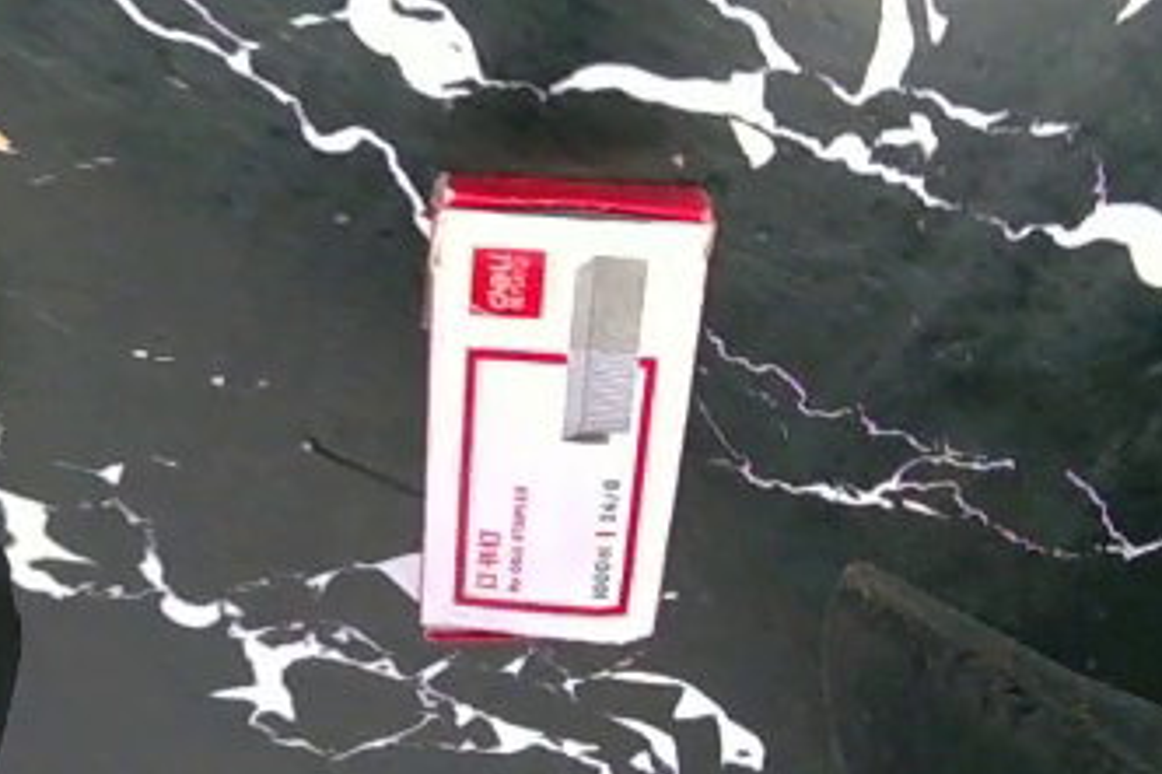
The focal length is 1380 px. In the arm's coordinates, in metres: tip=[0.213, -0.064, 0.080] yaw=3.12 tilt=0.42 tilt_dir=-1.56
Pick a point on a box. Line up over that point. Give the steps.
Box: pixel (568, 285)
Where the gripper would land: (425, 398)
Gap right in the picture ~ 0.020 m
Gap up in the picture ~ 0.017 m
Picture right, in the arm's axes = (cos(yaw), sin(yaw)) = (cos(3.12), sin(3.12)) = (-1.000, 0.022)
Picture up, in the arm's axes = (-sin(yaw), cos(yaw)) = (-0.022, -1.000)
Move = gap right * picture right + gap up * picture up = 0.020 * (-1.000, 0.022) + 0.017 * (-0.022, -1.000) = (-0.020, -0.017) m
Target = tip + move = (0.213, -0.064) + (-0.020, -0.017) = (0.193, -0.081) m
Distance to move = sqrt((-0.020)**2 + (-0.017)**2) = 0.026 m
Already lined up (within 0.02 m)? 0.026 >= 0.02, so no
